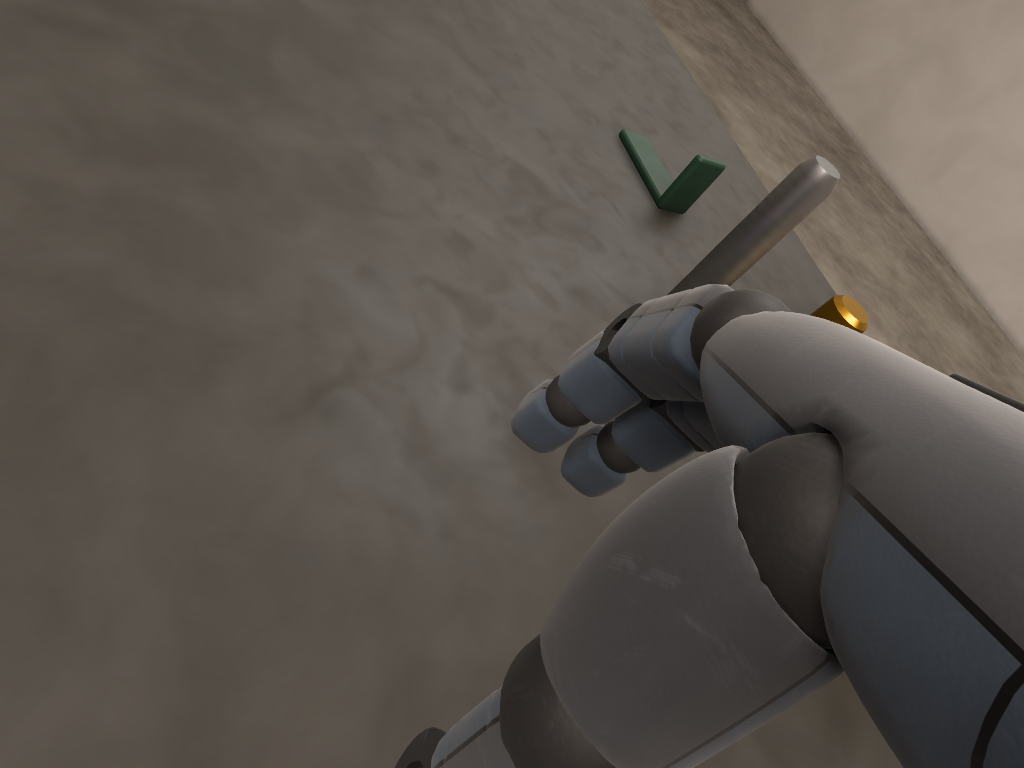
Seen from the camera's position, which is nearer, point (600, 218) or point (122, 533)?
point (122, 533)

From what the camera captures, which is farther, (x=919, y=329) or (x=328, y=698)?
(x=919, y=329)

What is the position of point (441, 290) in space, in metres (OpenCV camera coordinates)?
(-0.036, -0.048, 0.338)

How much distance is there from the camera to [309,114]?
36.4 centimetres

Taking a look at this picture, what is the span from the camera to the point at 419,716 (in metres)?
0.219

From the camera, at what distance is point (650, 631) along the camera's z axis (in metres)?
0.071

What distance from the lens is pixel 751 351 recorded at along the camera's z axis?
0.092 m

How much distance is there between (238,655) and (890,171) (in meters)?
4.685

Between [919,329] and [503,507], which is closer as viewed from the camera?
[503,507]

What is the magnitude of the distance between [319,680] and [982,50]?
4.703m

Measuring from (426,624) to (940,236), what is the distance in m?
4.411

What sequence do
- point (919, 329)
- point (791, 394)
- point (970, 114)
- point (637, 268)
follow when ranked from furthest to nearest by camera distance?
point (970, 114), point (919, 329), point (637, 268), point (791, 394)

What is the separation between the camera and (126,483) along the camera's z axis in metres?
0.214

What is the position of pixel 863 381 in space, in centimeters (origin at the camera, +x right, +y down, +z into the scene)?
(3.9, 0.0, 7.3)

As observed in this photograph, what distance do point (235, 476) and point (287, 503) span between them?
2.0cm

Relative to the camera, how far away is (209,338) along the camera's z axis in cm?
25.8

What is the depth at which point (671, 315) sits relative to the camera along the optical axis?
0.419ft

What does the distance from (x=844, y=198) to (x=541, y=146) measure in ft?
11.524

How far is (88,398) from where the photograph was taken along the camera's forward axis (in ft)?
0.731

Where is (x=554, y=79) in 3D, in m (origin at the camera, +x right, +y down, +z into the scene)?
(0.035, -0.251, 0.547)

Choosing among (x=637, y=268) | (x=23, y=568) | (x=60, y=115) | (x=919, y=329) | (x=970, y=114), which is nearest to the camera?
(x=23, y=568)

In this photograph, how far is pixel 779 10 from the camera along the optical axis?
464.3 centimetres

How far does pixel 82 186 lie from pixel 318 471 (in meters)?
0.152
